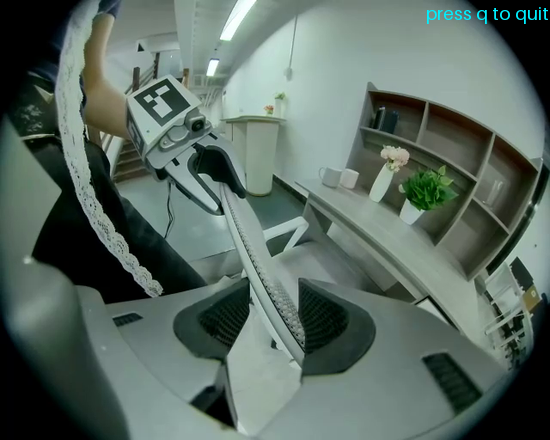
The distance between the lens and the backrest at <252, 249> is 12 centimetres.
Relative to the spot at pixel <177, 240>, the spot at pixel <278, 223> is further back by 27 centimetres.
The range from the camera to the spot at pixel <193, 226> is 92 centimetres.
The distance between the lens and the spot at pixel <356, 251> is 82 centimetres.
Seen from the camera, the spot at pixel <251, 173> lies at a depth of 125 centimetres.
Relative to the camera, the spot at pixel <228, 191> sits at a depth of 19 centimetres.
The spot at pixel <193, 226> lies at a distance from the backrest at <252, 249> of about 101 centimetres.
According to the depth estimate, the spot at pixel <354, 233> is 45 centimetres from the camera.
